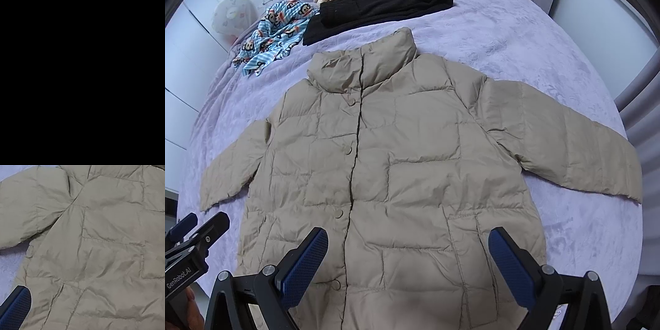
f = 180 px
The camera is separated from the spot at (157, 192) by 31.2 cm.
Along the camera's viewing axis, the spot at (43, 275) is 29.8 cm out.
From the look of it, the beige puffer jacket located at (134, 245) is 28.3 cm from the camera.
The estimated depth of the spot at (156, 249) from the camera is 27.3 cm.
The z-distance from the camera to the spot at (30, 288) is 29.1 cm.
